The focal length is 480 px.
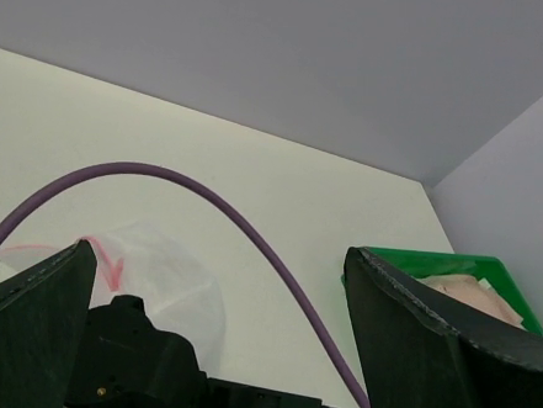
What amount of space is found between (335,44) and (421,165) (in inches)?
15.41

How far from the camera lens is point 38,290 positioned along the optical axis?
0.106 meters

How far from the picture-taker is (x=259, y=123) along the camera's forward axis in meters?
0.842

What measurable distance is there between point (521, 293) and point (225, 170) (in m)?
0.564

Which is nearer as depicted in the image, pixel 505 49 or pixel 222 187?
pixel 222 187

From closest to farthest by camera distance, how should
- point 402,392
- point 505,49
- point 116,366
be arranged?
point 402,392
point 116,366
point 505,49

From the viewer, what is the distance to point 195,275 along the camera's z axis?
1.929 feet

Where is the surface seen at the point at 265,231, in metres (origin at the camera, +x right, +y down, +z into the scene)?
(-0.010, 0.039, 0.705)

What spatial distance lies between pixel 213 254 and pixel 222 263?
16 millimetres

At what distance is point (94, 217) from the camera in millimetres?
558

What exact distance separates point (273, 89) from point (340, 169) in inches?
8.65

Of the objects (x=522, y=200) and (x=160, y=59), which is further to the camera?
(x=522, y=200)

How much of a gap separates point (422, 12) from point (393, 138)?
0.875 feet

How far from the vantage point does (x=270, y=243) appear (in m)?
0.697

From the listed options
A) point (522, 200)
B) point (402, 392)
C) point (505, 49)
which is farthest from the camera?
point (522, 200)

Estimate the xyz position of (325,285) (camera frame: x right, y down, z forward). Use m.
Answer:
(0.077, 0.117, 0.704)

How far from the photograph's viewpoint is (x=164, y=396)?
217mm

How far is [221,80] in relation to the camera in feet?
2.471

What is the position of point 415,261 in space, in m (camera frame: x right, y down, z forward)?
(0.228, 0.092, 0.786)

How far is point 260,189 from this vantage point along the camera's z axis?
75.9 cm

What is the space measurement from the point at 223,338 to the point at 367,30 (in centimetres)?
49.3

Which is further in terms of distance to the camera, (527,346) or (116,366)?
(116,366)

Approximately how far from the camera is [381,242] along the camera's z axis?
0.849 m
